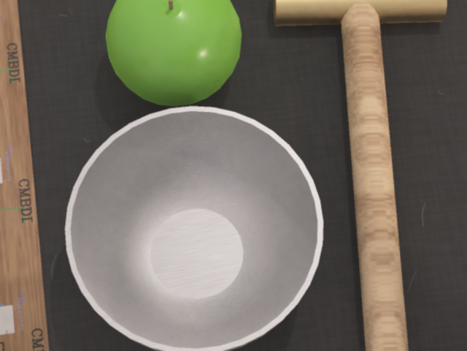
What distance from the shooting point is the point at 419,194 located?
673 mm

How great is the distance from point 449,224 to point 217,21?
19.0 centimetres

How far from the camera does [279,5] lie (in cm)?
68.9

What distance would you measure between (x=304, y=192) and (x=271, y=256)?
5.0 centimetres

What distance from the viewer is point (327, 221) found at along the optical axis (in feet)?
2.186

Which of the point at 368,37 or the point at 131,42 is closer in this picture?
the point at 131,42

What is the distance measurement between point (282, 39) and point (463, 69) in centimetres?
12.0

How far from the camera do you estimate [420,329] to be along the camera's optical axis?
64.4 centimetres

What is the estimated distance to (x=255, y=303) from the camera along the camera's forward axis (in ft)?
2.079

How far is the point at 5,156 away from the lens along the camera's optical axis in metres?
1.512

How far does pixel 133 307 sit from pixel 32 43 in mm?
195

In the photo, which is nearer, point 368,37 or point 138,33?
point 138,33

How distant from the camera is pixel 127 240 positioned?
651mm

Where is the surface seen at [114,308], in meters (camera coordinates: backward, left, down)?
(-0.614, 0.068, 0.076)

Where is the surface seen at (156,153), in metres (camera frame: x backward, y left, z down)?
(-0.648, 0.046, -0.013)

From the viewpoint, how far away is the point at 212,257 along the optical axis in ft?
2.144

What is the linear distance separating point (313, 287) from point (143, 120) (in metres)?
0.145

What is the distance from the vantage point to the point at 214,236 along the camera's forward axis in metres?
0.658

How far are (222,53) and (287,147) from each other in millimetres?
72

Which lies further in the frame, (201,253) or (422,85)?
(422,85)

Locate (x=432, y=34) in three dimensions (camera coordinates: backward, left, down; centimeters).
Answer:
(-71.1, -13.2, -9.3)
